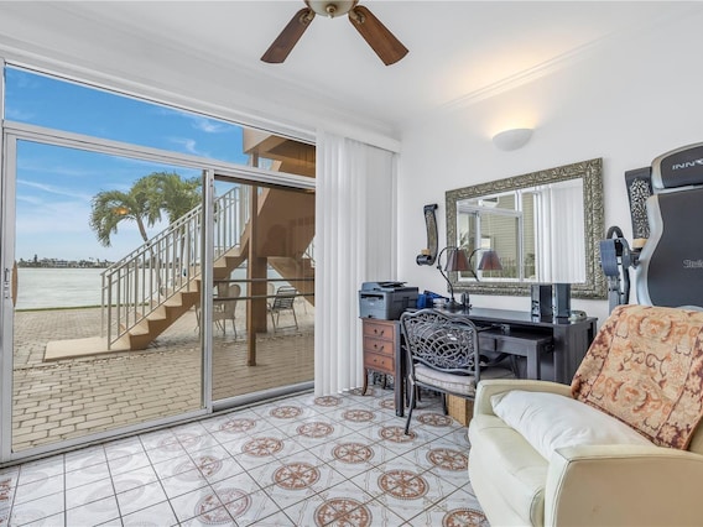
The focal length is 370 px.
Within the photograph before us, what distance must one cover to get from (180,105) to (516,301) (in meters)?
2.99

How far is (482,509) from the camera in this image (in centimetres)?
163

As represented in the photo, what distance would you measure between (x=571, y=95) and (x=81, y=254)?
11.7 feet

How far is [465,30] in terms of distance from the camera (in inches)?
96.3

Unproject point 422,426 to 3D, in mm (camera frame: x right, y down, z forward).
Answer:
(504, 1167, 2695)

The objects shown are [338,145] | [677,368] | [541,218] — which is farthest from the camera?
[338,145]

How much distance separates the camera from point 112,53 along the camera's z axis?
2.28m

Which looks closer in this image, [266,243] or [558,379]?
[558,379]

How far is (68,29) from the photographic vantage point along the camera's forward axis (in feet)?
7.08

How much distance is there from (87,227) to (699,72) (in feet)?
12.7

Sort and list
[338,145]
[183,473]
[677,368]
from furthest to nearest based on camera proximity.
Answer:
[338,145] > [183,473] > [677,368]

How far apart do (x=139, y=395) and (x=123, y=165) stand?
5.83 feet

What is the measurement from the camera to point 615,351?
1.62m

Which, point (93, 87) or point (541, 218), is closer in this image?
point (93, 87)

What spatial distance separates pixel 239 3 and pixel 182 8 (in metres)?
0.35

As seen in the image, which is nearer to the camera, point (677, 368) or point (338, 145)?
point (677, 368)

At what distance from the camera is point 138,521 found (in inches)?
63.9

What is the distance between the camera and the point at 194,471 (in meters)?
2.03

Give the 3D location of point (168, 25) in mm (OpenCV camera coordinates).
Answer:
(-1174, -1526, 2333)

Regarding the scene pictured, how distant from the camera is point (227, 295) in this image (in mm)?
3029

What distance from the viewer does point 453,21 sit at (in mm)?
2358

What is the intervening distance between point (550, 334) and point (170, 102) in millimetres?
3018

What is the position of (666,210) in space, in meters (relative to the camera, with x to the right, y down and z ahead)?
(1.55, -0.26, 1.92)
